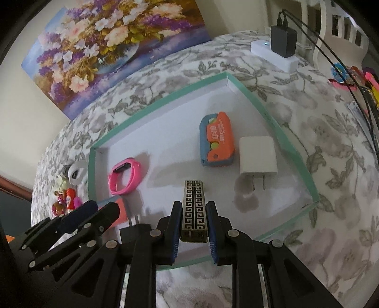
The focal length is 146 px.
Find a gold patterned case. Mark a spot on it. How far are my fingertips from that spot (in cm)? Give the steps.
Where the fingertips would meet: pixel (193, 207), depth ≈ 12.9 cm
Gold patterned case: pixel (193, 211), depth ≈ 10.9 cm
Forward = object depth - fingertip depth = 10.9 - 12.9 = -2.0 cm
Right of the fingertips ≈ 0.1 cm
Down from the fingertips ≈ -0.3 cm
Distance = √(forward² + right² + down²) = √((-2.0)² + 0.1² + (-0.3)²) = 2.0 cm
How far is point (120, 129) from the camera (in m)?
0.237
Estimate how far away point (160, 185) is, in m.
0.196
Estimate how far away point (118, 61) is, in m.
0.316
